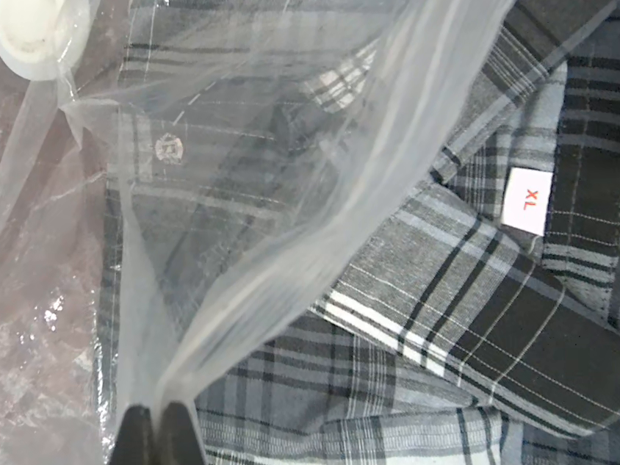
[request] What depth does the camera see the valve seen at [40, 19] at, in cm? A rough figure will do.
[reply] 20 cm
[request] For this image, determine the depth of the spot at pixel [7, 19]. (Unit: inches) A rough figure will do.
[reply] 8 in
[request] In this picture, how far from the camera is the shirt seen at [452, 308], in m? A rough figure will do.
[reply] 0.21 m
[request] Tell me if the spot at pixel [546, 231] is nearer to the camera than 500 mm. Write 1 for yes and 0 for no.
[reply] 1
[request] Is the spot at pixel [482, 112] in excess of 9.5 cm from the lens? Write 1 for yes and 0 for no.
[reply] 1
